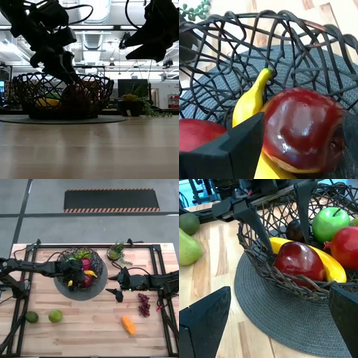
(1) What's the along-axis gap between the gripper tips and the banana at pixel [250, 101]?
Solution: ~3.9 cm
(2) If I'm the end effector, what's the offset to the dark red apple at pixel [303, 130] from my fingertips?
Solution: Left: 0.0 cm, down: 1.3 cm and forward: 0.5 cm
(3) Sideways distance, fingertips to the banana at pixel [250, 101]?
Solution: Left: 4.6 cm
